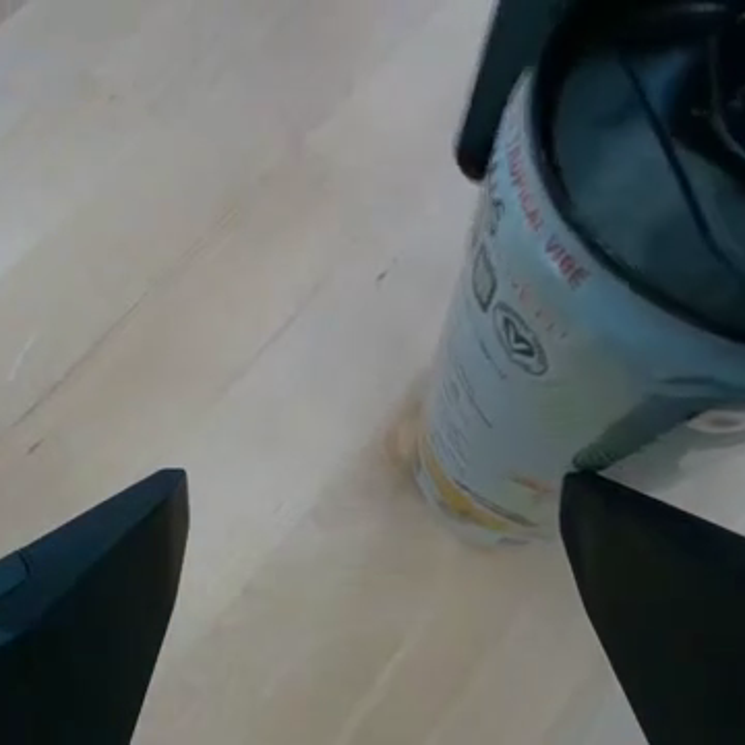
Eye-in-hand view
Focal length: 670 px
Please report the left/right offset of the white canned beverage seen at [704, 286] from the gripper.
Right: 3.4cm

